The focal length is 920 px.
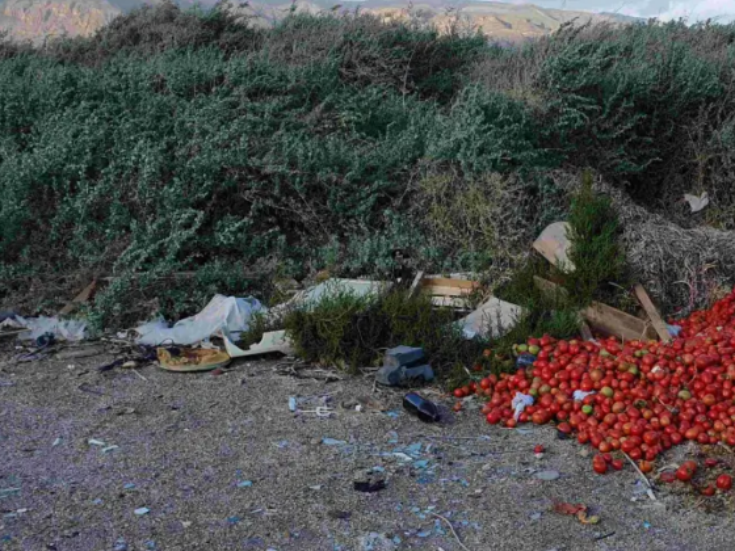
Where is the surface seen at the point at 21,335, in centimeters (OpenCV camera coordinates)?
(-218, 38, 622)

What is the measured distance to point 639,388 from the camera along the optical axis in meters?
4.50

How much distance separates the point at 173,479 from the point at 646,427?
6.99ft

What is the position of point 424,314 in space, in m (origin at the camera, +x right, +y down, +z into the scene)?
(0.35, 0.23, 5.58)

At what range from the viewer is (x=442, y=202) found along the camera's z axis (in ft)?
22.7

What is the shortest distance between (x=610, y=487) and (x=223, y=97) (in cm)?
526

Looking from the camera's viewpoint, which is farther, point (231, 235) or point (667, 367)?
point (231, 235)

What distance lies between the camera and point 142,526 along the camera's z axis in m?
3.73

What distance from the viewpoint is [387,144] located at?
7.41m

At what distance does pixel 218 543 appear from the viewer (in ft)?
11.7

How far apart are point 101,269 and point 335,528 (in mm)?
3573

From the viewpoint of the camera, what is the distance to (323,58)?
955 cm

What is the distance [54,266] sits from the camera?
22.4ft

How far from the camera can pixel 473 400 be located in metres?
4.96

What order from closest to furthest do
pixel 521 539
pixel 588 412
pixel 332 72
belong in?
pixel 521 539
pixel 588 412
pixel 332 72

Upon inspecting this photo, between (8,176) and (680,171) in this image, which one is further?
(680,171)

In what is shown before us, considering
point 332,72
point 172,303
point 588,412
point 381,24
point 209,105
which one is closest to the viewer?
point 588,412

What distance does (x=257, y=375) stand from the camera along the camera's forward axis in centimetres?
537

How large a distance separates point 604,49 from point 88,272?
488cm

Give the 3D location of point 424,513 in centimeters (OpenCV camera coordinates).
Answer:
(24, 97, 377)

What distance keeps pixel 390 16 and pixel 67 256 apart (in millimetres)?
6478

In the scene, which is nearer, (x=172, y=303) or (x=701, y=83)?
(x=172, y=303)

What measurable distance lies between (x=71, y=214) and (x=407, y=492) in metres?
3.91
